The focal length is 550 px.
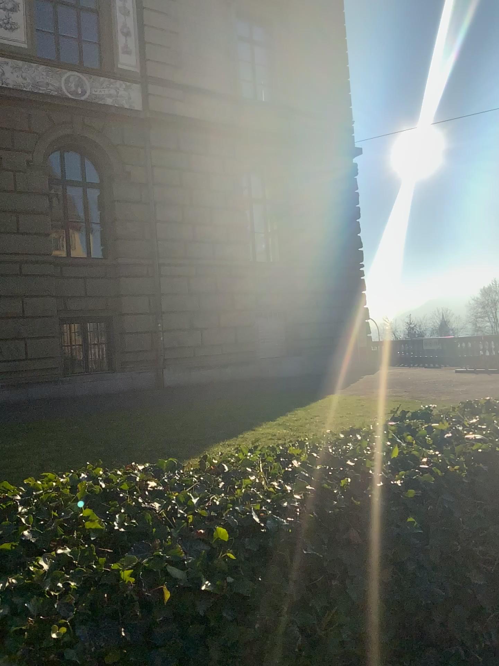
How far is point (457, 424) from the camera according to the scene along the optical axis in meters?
2.30

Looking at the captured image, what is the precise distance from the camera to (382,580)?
1436 mm

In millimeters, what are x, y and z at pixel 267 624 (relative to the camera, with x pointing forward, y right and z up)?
(1203, 42, -652)

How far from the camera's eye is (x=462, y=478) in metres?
1.81

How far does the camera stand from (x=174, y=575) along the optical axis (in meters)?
1.23

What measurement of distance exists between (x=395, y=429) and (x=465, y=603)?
0.83 metres

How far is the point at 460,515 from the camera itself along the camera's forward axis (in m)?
1.70

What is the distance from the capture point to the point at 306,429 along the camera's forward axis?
8.09ft

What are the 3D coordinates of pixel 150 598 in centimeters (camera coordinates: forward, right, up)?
(116, -21, -57)

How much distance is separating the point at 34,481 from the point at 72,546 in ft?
1.31

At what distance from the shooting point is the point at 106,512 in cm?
146

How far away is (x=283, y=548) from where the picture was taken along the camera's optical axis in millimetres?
1396

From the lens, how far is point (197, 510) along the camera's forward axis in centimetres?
149

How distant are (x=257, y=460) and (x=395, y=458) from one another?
47 cm

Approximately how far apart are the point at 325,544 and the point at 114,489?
2.02ft

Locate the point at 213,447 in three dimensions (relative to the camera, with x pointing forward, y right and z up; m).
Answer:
(2.13, -0.14, -0.47)
